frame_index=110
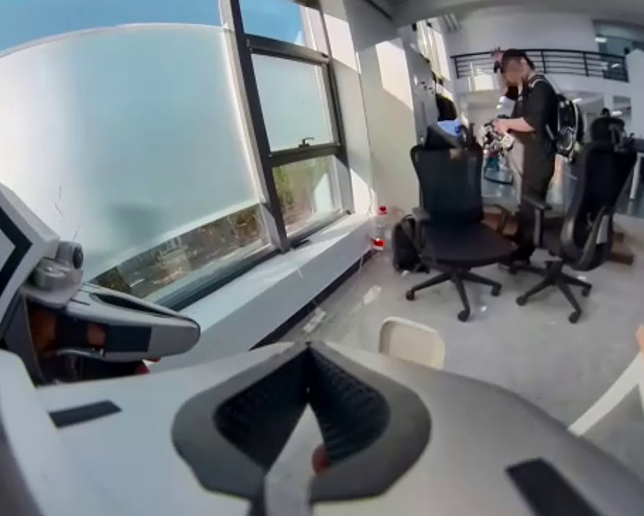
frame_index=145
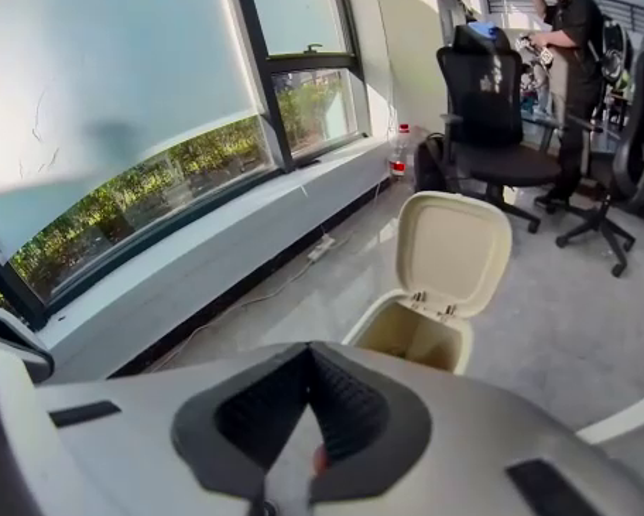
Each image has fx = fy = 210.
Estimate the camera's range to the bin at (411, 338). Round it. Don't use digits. Fifty-three centimetres.
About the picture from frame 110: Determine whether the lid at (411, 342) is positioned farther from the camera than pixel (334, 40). Nope.
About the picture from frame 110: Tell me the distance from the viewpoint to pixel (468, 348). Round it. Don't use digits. One hundred centimetres.
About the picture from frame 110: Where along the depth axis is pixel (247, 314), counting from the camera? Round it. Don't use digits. One hundred nine centimetres.
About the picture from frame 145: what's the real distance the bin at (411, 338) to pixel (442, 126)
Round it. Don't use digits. One hundred forty centimetres.
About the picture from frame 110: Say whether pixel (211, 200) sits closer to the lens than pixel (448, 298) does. Yep.
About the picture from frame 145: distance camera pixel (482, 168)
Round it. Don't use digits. Seventy-four centimetres.
